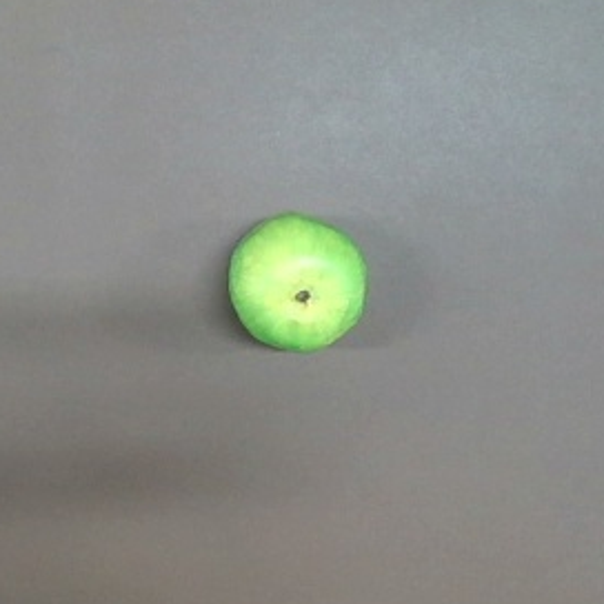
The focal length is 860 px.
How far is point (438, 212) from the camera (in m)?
0.511
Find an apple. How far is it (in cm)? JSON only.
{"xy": [296, 278], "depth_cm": 46.0}
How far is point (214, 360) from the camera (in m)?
0.539
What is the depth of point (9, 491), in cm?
56.6
